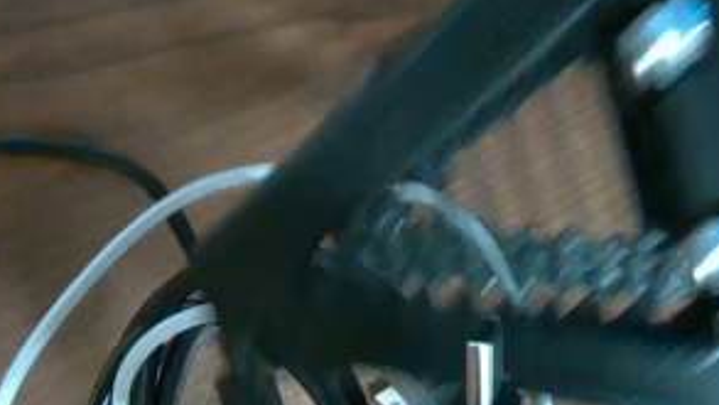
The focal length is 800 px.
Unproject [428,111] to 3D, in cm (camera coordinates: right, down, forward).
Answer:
(0.8, -0.9, 8.5)

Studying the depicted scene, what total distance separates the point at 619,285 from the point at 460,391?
2.2cm

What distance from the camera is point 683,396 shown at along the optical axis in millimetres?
75

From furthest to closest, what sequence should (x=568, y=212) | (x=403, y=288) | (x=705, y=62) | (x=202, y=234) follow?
1. (x=568, y=212)
2. (x=202, y=234)
3. (x=403, y=288)
4. (x=705, y=62)

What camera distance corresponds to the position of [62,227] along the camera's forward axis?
0.226 meters

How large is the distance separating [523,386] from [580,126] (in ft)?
0.664

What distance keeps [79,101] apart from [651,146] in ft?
0.623

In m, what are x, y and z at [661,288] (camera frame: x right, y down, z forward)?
(0.030, 0.008, 0.075)

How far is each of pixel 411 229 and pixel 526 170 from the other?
179 millimetres

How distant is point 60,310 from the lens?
221 millimetres

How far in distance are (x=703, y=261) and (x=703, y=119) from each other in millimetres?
13

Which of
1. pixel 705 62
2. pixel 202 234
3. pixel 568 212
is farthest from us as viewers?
pixel 568 212

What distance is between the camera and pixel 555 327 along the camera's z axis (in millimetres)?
81

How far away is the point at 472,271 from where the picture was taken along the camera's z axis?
88 mm

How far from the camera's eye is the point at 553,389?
0.272 feet

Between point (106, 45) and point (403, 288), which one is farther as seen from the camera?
point (106, 45)

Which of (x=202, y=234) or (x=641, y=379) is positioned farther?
(x=202, y=234)

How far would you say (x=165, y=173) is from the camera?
0.235m

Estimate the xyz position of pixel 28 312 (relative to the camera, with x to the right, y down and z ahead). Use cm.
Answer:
(-8.4, 2.9, 21.9)

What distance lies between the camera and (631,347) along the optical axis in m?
0.077

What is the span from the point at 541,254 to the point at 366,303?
2.1 centimetres

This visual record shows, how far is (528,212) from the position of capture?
0.854 feet
